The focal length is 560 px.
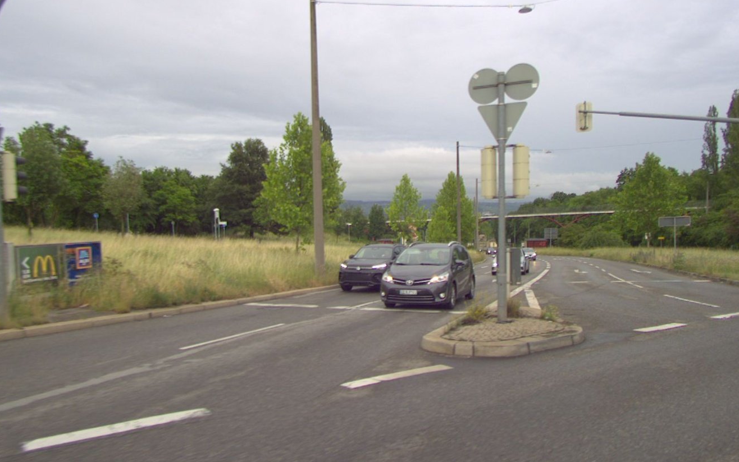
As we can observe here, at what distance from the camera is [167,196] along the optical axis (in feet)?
250

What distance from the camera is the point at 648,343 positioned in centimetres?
865

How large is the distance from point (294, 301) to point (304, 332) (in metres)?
5.18

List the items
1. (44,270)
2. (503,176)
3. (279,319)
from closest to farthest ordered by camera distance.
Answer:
(503,176) < (279,319) < (44,270)

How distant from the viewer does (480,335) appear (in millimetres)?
8065

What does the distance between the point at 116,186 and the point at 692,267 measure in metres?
38.4

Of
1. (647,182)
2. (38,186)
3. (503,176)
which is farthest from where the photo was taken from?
(647,182)

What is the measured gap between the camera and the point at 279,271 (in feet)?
64.8

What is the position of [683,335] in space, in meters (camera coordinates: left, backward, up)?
(-5.04, -9.31, -1.63)

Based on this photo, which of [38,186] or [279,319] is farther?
[38,186]

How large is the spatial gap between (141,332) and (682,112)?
725 inches

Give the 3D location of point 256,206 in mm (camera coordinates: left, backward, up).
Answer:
(13900, -67953, 2862)

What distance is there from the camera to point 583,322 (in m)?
10.5

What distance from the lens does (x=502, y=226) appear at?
9845 mm

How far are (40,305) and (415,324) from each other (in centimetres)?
804

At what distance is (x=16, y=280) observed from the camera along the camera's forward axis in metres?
11.9

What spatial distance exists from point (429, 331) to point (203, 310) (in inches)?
263

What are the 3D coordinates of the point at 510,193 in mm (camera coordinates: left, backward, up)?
(-2406, -9819, 610)

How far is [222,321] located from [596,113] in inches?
600

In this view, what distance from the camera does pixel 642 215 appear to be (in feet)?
199

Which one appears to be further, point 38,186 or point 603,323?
point 38,186

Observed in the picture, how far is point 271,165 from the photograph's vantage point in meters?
29.5

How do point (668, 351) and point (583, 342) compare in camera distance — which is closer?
point (668, 351)
